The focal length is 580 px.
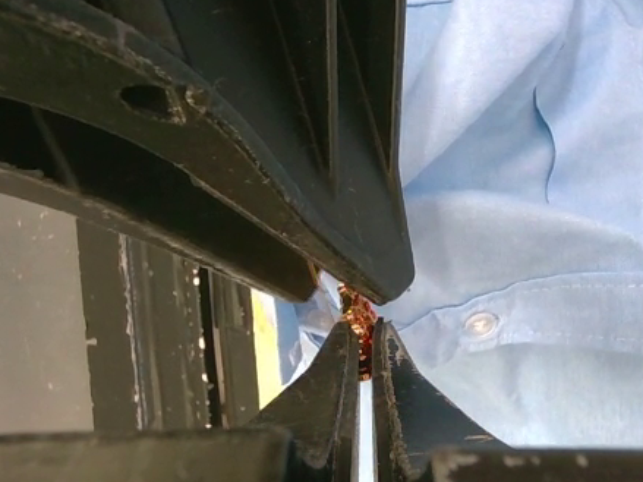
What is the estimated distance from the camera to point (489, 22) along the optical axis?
23.4 centimetres

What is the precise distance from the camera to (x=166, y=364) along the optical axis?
412mm

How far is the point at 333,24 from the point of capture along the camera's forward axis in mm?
99

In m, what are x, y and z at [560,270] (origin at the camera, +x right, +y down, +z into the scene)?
(0.099, 0.012, 0.232)

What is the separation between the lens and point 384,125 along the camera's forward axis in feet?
0.41

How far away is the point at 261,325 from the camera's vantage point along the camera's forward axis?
37.5 centimetres

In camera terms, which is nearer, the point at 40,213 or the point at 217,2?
the point at 217,2

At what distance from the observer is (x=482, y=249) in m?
0.24

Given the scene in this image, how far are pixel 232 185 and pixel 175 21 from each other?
0.03m

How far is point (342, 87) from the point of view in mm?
118

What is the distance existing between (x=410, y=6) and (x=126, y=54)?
207 millimetres

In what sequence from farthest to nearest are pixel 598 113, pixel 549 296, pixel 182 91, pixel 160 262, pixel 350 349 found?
pixel 160 262 > pixel 598 113 > pixel 549 296 > pixel 350 349 > pixel 182 91

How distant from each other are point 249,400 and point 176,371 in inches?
2.33

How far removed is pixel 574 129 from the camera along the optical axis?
259mm

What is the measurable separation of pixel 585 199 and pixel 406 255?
16.5cm

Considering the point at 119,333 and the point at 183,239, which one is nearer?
the point at 183,239

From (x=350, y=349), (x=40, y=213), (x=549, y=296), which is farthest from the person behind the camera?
(x=40, y=213)

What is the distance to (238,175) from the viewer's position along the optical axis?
90 millimetres

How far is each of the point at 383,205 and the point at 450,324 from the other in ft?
0.45

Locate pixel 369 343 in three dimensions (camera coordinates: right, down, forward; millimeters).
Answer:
(11, 23, 127)

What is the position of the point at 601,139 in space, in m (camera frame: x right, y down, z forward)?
(0.129, -0.047, 0.258)

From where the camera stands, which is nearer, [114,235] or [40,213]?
[114,235]

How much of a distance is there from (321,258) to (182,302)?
0.31 metres
